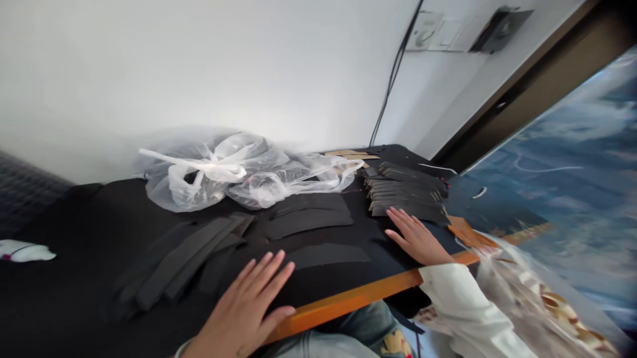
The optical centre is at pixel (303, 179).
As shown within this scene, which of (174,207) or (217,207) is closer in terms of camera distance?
(174,207)

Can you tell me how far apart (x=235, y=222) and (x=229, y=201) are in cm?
14.5

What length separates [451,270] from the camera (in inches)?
11.09

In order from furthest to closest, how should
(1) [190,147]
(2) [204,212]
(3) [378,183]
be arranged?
(3) [378,183], (2) [204,212], (1) [190,147]

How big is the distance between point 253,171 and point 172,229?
27.4 centimetres

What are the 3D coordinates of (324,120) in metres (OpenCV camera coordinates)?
(0.083, -0.306, 0.621)

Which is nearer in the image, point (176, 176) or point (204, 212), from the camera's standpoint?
point (176, 176)

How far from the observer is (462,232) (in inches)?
15.46

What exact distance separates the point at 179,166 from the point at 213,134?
148 mm

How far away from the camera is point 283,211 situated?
1.352 ft

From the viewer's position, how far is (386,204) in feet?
1.439

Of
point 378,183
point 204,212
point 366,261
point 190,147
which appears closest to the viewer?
point 366,261

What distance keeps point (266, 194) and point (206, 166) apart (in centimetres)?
16.3

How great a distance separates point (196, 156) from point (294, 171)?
0.807 ft

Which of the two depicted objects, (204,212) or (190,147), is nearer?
(190,147)

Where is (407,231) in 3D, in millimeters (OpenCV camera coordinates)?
(232, 154, 352)

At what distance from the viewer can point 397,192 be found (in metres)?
0.477

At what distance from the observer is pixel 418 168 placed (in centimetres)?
60.7

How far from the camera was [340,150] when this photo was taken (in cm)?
74.5

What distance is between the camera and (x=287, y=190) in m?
0.444

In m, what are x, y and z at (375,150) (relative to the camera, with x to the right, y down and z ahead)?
(0.346, -0.179, 0.753)

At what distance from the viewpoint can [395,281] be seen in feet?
1.010

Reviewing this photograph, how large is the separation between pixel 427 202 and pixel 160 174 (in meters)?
0.709
